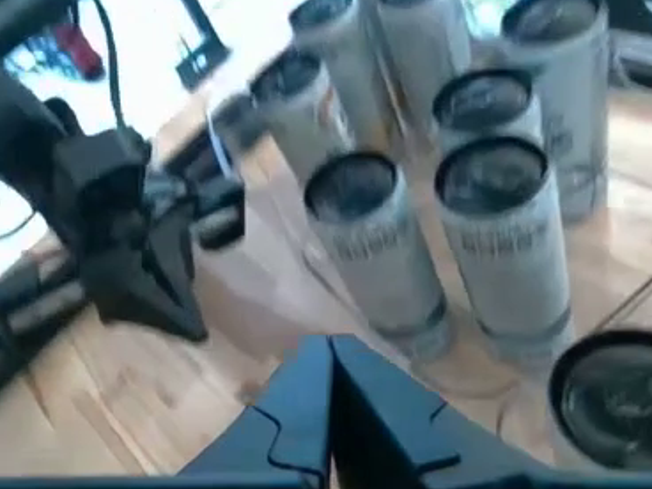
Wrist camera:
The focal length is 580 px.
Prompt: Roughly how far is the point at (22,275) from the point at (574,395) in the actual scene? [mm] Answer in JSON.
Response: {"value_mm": 605}

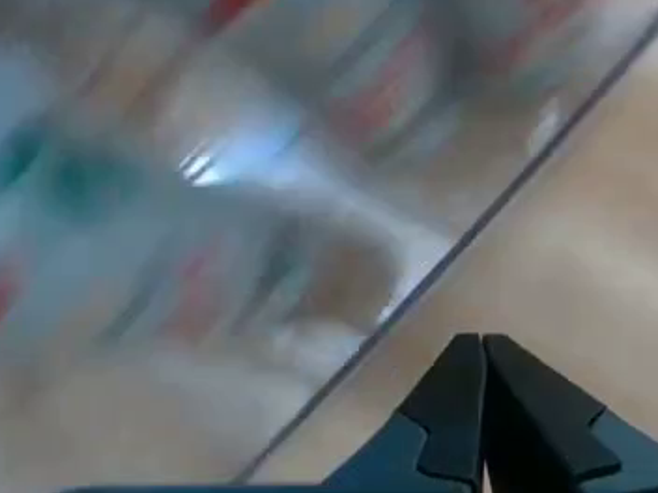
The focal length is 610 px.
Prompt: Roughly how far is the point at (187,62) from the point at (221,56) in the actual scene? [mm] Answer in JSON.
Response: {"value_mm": 15}

